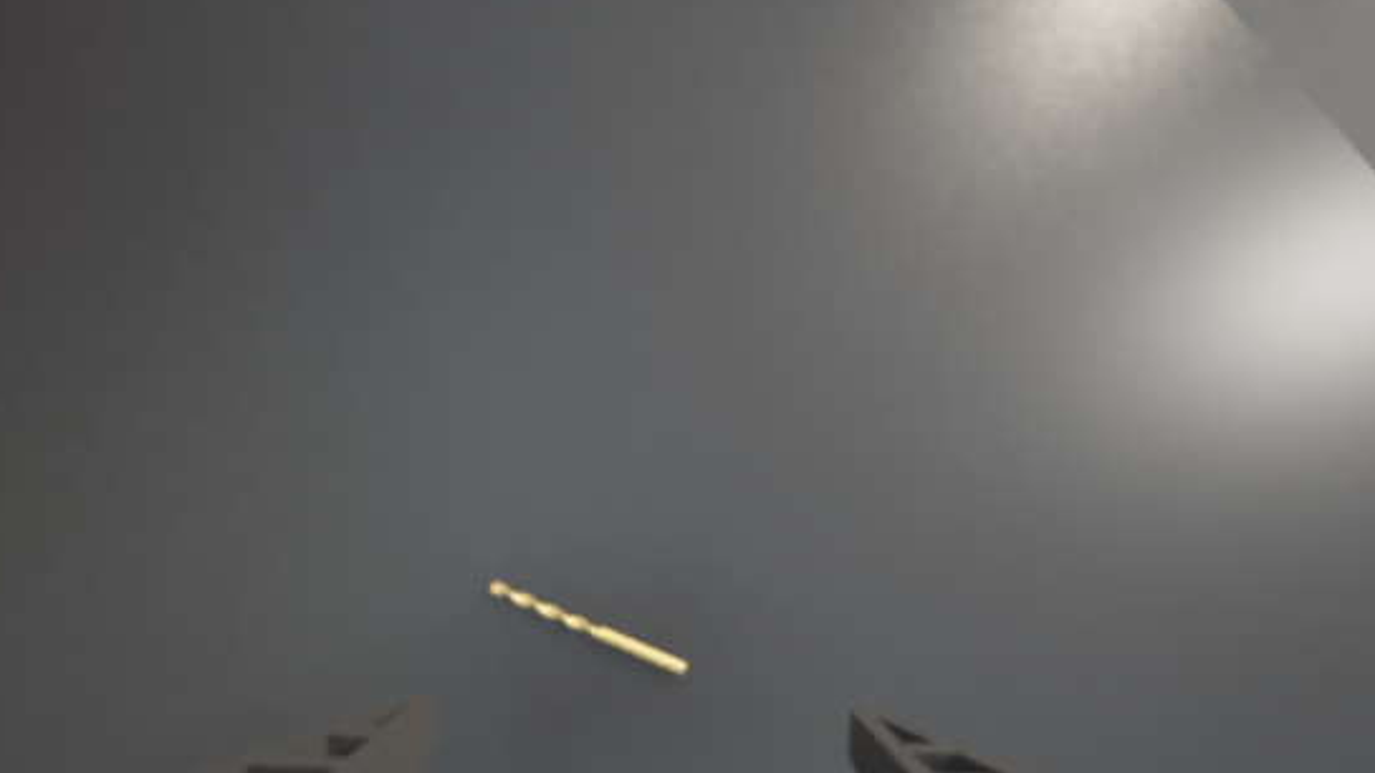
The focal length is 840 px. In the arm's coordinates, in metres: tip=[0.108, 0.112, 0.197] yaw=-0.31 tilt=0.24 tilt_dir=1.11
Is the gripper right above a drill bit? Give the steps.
Drill bit: pixel (595, 630)
Spot straight below the gripper: (632, 664)
Offset right in the picture ≈ -0.012 m
Offset up in the picture ≈ 0.010 m
Picture right, in the arm's axes = (cos(yaw), sin(yaw)) = (cos(-0.31), sin(-0.31)) = (0.952, -0.305)
Picture up, in the arm's axes = (-sin(yaw), cos(yaw)) = (0.305, 0.952)
Move = offset right · picture right + offset up · picture up = -0.012 · (0.952, -0.305) + 0.010 · (0.305, 0.952) = (-0.008, 0.013) m
Goal = tip + move = (0.108, 0.112) + (-0.008, 0.013) = (0.100, 0.125) m
Distance to move = √((-0.008)² + 0.013²) = 0.015 m
Lined up (within 0.02 m)? 0.015 < 0.02, so yes
